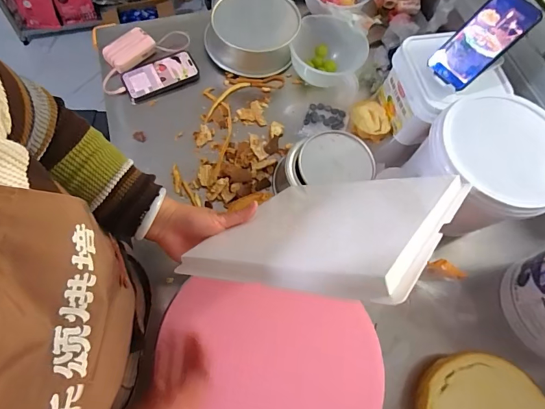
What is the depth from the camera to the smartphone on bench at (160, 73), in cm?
82.6
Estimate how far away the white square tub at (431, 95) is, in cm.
75.3
